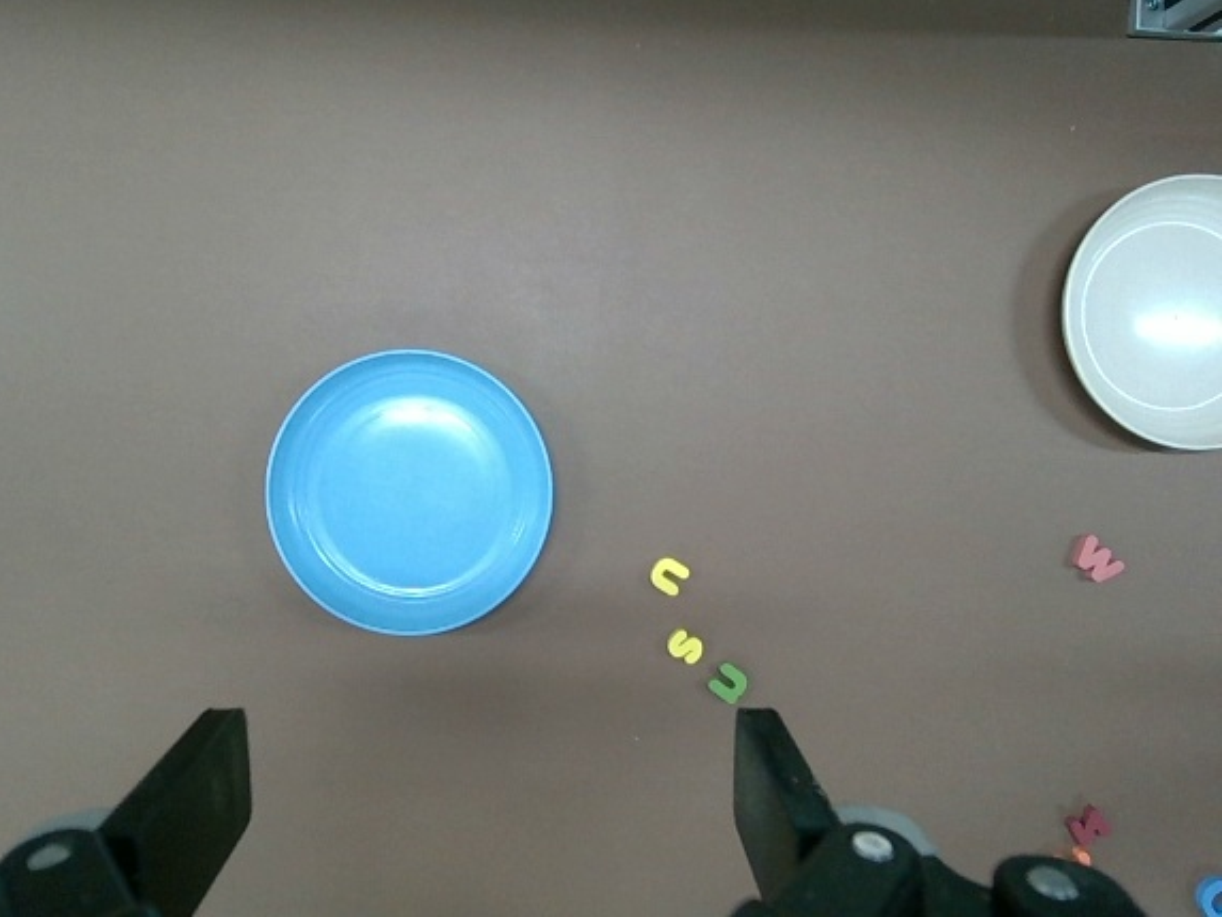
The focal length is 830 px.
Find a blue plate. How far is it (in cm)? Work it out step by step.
Position in the image: (408, 489)
Edges: (265, 492), (553, 492)
Span in the image = 553 - 265 = 288 px
Physical span ~ 19.9 cm
Depth = focal length * physical span / span in the image = 830 * 19.9 / 288 = 57.4 cm
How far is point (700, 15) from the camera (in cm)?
60.2
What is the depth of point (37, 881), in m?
0.10
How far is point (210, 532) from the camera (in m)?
0.59
